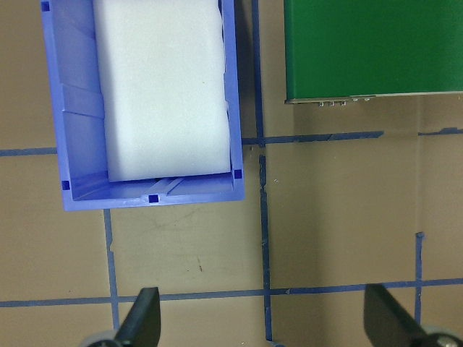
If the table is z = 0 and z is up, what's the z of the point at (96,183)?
7.8 cm.
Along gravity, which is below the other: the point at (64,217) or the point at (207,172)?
The point at (64,217).
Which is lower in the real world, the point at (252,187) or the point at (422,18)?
The point at (252,187).
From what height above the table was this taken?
50.3 cm.
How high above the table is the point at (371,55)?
7.0 cm.
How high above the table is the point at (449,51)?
7.0 cm.
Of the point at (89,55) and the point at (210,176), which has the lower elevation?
The point at (210,176).
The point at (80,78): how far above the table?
8.8 cm.
